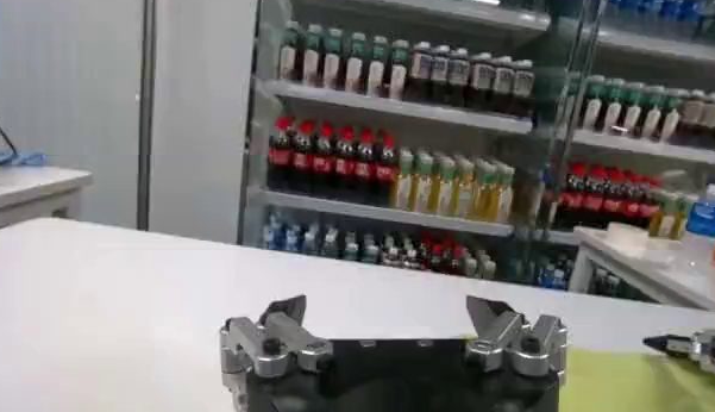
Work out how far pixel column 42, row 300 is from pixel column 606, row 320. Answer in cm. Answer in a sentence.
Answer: The Euclidean distance from pixel column 42, row 300 to pixel column 606, row 320 measures 70.3 cm.
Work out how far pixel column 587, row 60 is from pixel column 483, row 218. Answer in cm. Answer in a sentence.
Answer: The Euclidean distance from pixel column 587, row 60 to pixel column 483, row 218 measures 58.2 cm.
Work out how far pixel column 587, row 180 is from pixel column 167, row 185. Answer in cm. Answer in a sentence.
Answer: The Euclidean distance from pixel column 587, row 180 to pixel column 167, row 185 measures 181.2 cm.
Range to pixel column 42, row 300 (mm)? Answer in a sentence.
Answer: Relative to the camera, pixel column 42, row 300 sits at a depth of 408 mm.
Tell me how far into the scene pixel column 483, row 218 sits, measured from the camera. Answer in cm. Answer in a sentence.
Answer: Seen from the camera, pixel column 483, row 218 lies at a depth of 136.9 cm.
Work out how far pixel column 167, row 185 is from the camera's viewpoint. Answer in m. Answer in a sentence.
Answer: The distance from the camera to pixel column 167, row 185 is 1.905 m.
